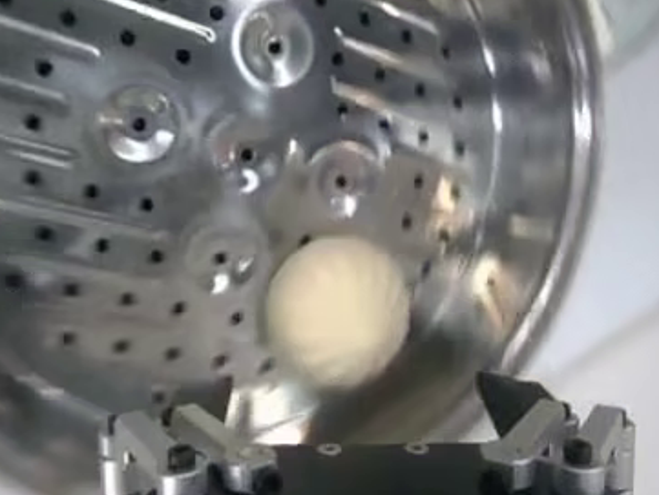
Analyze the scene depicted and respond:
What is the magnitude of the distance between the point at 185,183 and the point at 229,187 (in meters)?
0.021

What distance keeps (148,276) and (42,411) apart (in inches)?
2.92

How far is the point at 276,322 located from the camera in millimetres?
294

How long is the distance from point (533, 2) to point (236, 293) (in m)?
0.197

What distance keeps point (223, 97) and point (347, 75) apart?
64 millimetres

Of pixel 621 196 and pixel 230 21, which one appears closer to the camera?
pixel 230 21

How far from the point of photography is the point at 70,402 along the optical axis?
0.278 meters

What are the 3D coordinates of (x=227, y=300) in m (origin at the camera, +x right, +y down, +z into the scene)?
(-0.051, 0.026, 0.301)

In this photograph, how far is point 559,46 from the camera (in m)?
0.269

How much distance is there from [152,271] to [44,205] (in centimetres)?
5.5

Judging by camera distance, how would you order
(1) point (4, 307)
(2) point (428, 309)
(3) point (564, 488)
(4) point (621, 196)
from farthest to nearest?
(4) point (621, 196) → (2) point (428, 309) → (1) point (4, 307) → (3) point (564, 488)

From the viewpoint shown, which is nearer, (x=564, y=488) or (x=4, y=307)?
(x=564, y=488)

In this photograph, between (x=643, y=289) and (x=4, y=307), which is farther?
(x=643, y=289)

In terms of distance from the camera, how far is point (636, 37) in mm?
534

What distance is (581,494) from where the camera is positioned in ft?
0.472

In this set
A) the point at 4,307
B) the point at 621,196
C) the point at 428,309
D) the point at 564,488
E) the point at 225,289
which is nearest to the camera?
the point at 564,488

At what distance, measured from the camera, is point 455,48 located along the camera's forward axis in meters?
0.315

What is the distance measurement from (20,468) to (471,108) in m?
0.264

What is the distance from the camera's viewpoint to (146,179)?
0.903ft

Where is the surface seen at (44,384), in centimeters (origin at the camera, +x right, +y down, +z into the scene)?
(-13.1, 6.3, 27.5)

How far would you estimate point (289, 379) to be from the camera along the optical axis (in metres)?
0.312

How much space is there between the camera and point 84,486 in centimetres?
21.3

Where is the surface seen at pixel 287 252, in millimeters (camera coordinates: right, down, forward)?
(-21, 3, 307)
